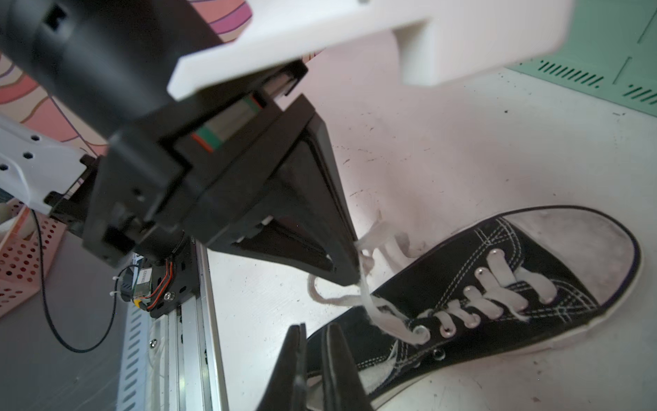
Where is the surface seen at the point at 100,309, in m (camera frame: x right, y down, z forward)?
(-0.346, 0.147, 0.339)

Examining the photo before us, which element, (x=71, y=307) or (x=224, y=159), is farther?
(x=71, y=307)

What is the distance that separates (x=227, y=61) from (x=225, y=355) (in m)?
0.275

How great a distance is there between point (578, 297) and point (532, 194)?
0.340 feet

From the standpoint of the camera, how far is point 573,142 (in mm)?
241

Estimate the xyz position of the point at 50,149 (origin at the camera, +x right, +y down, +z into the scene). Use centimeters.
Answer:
(-28.1, -5.3, 22.3)

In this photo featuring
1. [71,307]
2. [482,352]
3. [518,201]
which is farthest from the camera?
[71,307]

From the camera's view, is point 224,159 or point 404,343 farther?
point 404,343

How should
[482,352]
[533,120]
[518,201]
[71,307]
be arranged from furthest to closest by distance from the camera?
[71,307], [533,120], [518,201], [482,352]

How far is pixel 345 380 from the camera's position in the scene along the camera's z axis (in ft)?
0.215

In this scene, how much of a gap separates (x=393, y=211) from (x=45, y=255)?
2.271 feet

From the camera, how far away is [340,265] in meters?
0.124

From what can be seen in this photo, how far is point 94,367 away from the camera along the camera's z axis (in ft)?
0.940

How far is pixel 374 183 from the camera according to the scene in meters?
0.296

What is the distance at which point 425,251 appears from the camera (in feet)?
0.763

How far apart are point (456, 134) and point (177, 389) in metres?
0.414

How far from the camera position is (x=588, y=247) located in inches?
7.64

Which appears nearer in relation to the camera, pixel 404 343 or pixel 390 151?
pixel 404 343

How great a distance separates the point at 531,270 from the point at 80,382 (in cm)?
49.6

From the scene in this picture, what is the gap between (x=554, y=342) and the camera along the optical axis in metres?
0.172

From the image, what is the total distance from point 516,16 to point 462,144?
0.264 m

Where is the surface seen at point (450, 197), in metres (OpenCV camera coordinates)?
(0.128, -0.008, 0.254)

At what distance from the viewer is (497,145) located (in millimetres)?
267
